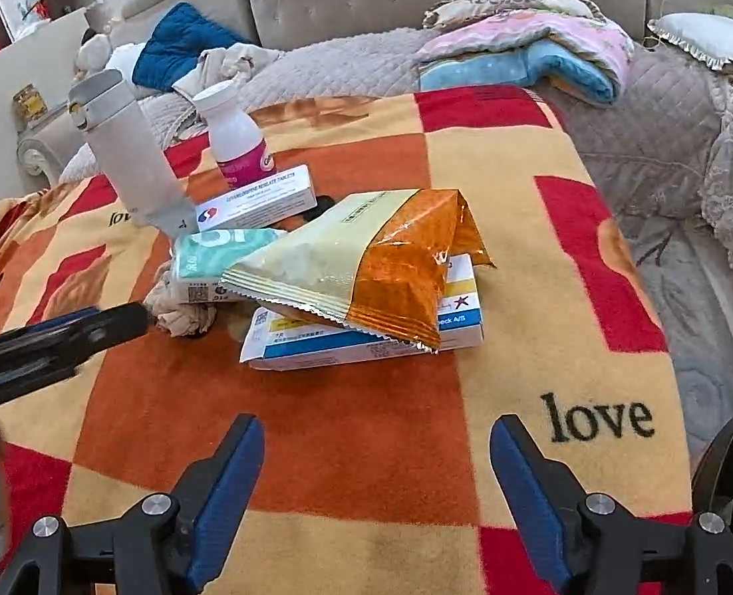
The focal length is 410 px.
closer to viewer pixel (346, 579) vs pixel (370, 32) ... pixel (346, 579)
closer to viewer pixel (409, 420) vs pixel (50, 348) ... pixel (50, 348)
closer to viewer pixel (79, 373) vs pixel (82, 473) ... pixel (82, 473)
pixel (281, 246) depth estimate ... 0.19 metres
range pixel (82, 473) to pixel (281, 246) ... 0.20 metres
